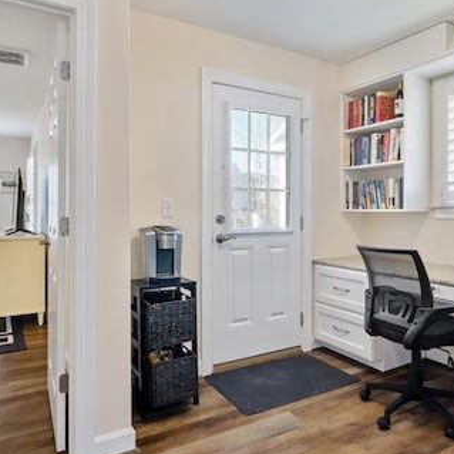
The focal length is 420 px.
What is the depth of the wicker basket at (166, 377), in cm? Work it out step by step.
Edges: (171, 348), (171, 407)
True size ≈ 31.8 cm
Apparent size = 407 - 348 = 59 px
Distance from the camera = focal length × true size / apparent size = 420 × 31.8 / 59 = 226.4 cm
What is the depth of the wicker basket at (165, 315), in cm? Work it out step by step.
Edges: (167, 287), (167, 348)
True size ≈ 33.6 cm
Apparent size = 348 - 287 = 61 px
Distance from the camera = focal length × true size / apparent size = 420 × 33.6 / 61 = 231.3 cm
